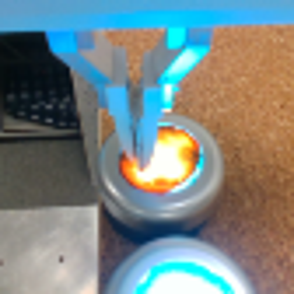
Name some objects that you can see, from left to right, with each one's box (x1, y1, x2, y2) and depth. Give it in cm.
silver metal plate: [0, 206, 98, 294], 61.8 cm
black keyboard: [0, 63, 80, 130], 150.8 cm
round grey button device: [98, 116, 224, 234], 17.6 cm
round grey button device: [105, 238, 256, 294], 15.8 cm

